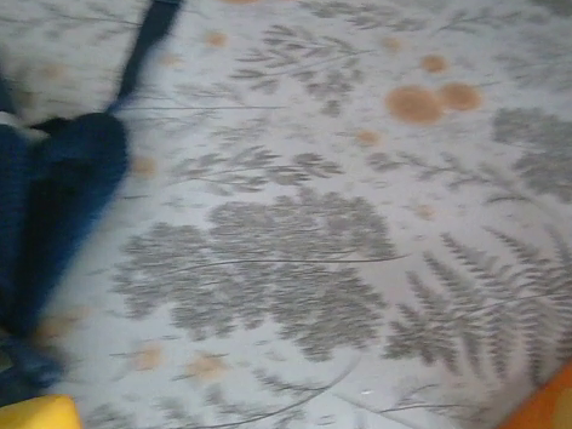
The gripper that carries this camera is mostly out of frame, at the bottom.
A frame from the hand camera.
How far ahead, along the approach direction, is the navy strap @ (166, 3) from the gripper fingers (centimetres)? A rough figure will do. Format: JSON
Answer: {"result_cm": 34}
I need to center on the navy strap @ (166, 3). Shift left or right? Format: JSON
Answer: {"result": "left"}
